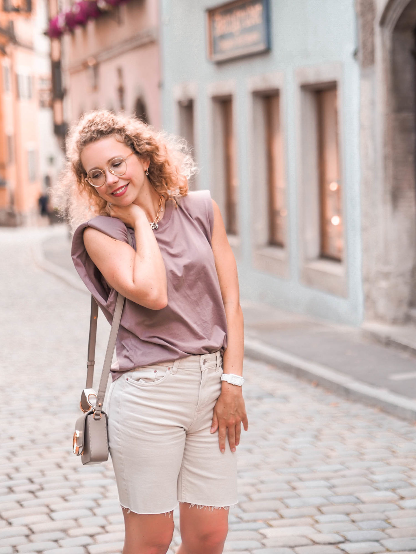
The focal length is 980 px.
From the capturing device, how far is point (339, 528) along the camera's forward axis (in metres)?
4.57

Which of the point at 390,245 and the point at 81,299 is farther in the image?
the point at 81,299

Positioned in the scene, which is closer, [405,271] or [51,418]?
[51,418]

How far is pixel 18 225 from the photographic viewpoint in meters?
38.8

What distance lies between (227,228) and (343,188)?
16.3 feet

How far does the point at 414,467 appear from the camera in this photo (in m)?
5.55

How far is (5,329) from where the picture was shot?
38.0 ft

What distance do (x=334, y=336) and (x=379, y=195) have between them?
150 centimetres

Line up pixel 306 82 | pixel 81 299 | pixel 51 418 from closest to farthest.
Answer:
pixel 51 418 → pixel 306 82 → pixel 81 299

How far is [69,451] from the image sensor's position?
6.07m

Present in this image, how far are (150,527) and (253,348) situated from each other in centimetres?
643

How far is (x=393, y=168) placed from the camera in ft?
30.8

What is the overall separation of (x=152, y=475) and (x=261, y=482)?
2.50 m

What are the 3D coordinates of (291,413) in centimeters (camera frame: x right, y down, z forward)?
(60, 98, 702)

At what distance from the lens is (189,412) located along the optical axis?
2.96 metres

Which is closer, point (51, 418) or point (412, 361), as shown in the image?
point (51, 418)

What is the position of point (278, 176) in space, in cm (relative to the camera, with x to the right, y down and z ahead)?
(94, -135, 1312)

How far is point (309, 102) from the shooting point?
456 inches

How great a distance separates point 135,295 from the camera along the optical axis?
2877 mm

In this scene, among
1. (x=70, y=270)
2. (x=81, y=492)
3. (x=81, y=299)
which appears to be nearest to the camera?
(x=81, y=492)

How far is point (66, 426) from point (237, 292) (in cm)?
388

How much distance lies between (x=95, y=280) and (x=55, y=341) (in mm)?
7600

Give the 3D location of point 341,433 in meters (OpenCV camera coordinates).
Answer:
(0.87, 1.02, 6.39)
